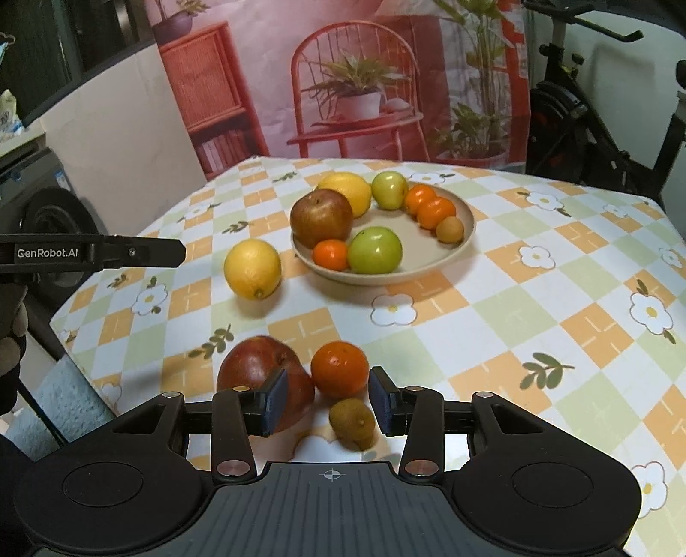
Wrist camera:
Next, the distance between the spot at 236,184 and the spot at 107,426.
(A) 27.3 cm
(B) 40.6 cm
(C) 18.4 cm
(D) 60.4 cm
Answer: (D)
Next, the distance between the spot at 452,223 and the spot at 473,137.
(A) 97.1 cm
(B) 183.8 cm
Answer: (A)
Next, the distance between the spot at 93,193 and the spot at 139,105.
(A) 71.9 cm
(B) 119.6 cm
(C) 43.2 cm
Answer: (C)
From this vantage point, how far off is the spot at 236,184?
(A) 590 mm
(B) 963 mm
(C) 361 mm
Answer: (A)
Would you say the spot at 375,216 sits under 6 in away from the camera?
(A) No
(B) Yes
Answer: (A)
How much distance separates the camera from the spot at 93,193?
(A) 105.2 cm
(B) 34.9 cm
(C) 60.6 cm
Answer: (A)
